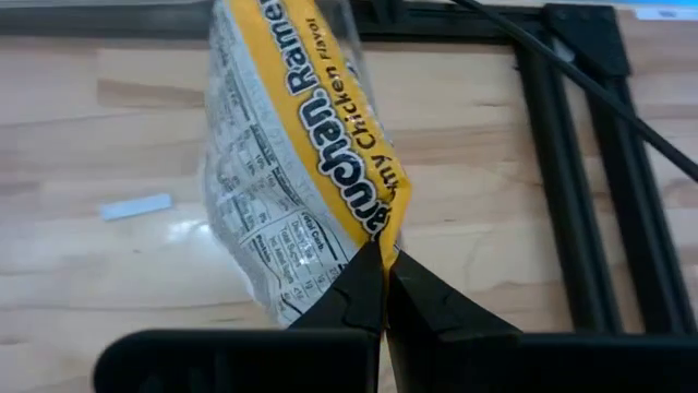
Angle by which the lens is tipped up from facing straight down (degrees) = 15
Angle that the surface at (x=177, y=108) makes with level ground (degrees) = 0
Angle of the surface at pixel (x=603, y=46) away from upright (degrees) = 89
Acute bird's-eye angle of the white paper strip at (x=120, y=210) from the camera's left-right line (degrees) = 13
